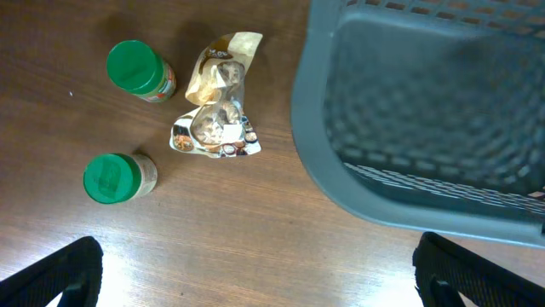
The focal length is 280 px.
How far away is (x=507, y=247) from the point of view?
1.435 feet

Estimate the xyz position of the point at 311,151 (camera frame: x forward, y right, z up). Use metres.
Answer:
(0.161, 0.021, 0.002)

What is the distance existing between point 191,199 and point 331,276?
0.833ft

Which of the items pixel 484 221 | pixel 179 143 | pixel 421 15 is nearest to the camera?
pixel 484 221

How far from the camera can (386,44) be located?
0.43 meters

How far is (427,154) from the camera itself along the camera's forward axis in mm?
422

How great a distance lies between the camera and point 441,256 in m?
0.08

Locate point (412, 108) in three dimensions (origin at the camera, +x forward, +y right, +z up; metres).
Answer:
(0.424, 0.213, 0.070)

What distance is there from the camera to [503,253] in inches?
17.21

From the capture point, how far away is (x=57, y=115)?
438 mm

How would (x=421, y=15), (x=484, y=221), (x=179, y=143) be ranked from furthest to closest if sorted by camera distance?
(x=421, y=15) → (x=179, y=143) → (x=484, y=221)

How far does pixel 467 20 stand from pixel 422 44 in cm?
7.0

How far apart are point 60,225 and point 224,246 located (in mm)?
262

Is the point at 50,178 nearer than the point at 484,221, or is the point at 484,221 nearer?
the point at 484,221

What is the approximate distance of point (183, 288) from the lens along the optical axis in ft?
1.42

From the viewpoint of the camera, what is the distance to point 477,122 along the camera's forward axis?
0.42 m

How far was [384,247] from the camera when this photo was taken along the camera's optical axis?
438 millimetres

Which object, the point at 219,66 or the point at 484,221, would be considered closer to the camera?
the point at 484,221

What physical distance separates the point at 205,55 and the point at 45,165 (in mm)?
313

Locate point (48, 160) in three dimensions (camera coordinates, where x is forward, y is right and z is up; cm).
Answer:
(43.6, -36.1, -1.1)

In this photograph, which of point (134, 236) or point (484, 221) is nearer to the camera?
point (484, 221)

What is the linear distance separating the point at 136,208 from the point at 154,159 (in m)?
0.08

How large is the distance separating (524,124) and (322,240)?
361 mm
